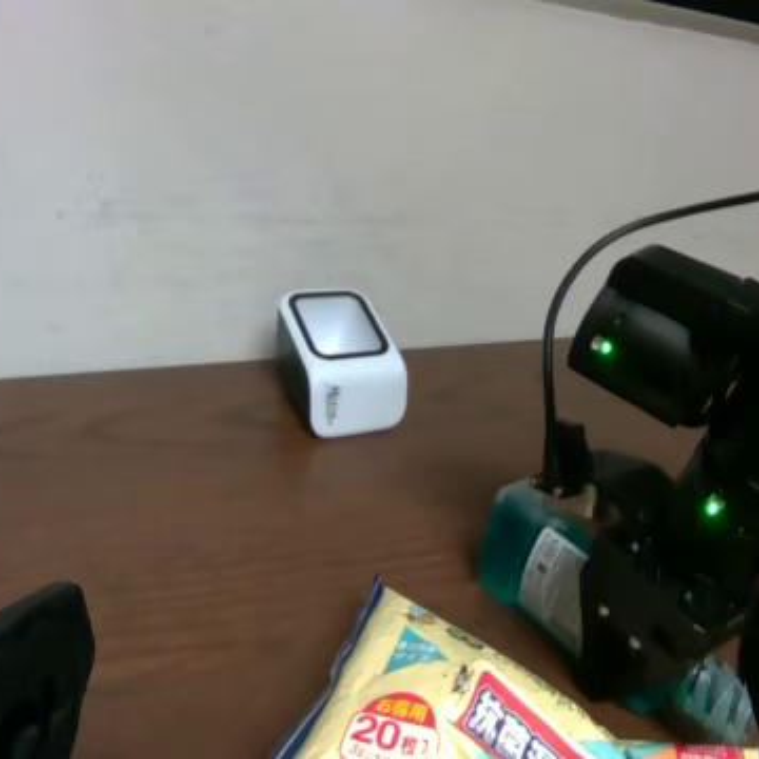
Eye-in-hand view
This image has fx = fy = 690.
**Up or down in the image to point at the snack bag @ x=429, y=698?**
Down.

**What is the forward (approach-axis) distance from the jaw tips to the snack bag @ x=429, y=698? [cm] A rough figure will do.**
About 13 cm.

